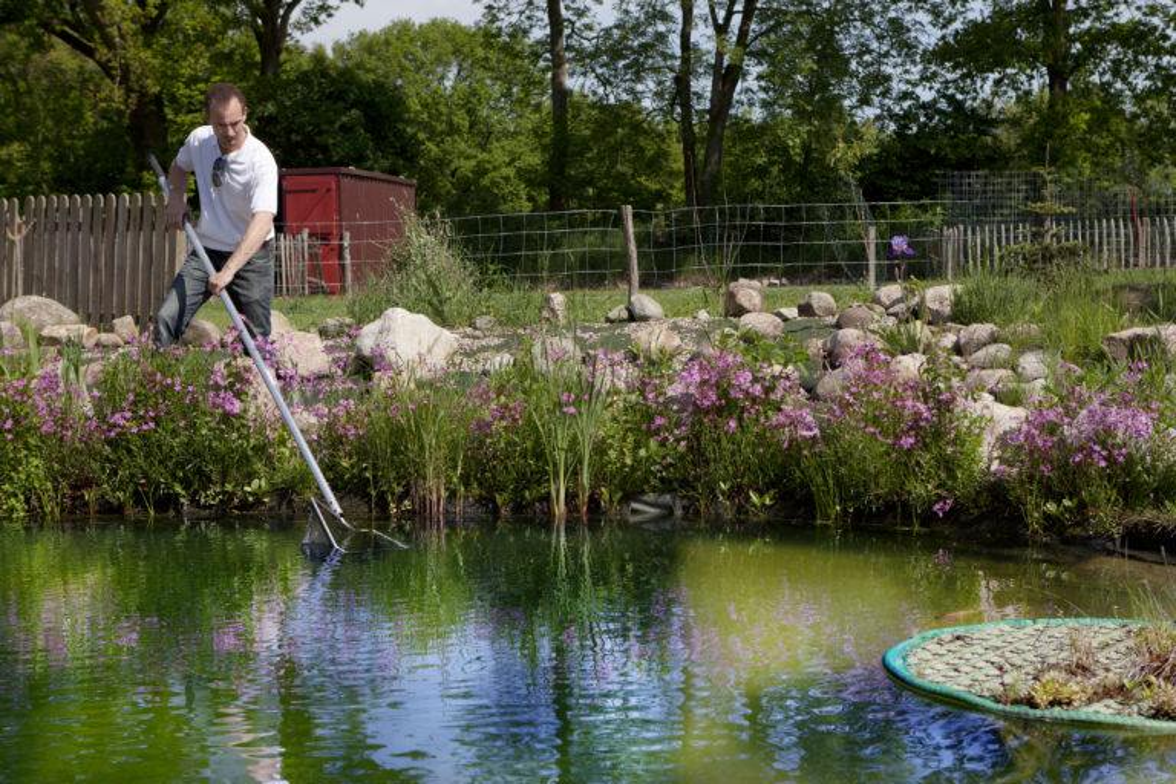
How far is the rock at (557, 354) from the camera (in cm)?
761.3
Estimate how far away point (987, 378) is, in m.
8.48
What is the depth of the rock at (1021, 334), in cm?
961.7
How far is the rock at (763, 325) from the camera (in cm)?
1073.4
